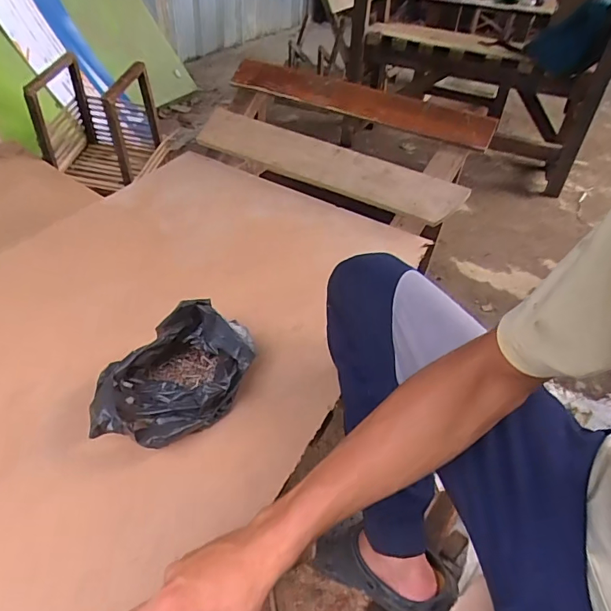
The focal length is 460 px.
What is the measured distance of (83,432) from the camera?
22.92 inches

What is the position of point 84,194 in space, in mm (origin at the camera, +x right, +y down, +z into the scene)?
(-677, -340, 1424)

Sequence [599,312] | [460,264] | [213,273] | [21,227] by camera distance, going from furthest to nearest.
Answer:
[460,264] → [21,227] → [213,273] → [599,312]

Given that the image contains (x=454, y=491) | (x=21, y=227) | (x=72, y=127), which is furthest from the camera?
(x=72, y=127)

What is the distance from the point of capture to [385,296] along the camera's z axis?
0.552 m

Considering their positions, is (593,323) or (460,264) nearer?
(593,323)

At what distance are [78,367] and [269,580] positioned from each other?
44.2cm

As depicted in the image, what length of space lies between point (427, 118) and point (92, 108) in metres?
1.068

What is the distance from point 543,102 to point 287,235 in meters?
1.778

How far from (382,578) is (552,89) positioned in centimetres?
206.6

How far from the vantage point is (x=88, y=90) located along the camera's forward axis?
5.522ft

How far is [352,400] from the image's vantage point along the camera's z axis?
58.8 centimetres

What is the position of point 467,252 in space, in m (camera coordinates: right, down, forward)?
(0.551, -0.180, 1.575)

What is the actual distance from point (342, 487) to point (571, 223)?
1.806 meters

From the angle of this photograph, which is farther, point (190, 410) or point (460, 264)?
point (460, 264)

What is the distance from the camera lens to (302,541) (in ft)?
1.193

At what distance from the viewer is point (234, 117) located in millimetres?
1085

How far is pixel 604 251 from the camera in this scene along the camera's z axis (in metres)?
0.308

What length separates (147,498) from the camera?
1.700 feet

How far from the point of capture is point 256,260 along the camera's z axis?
854 mm

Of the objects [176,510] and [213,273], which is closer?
[176,510]

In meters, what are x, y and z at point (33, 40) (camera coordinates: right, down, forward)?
(-0.884, -0.863, 1.511)

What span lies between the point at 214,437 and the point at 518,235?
1467 millimetres
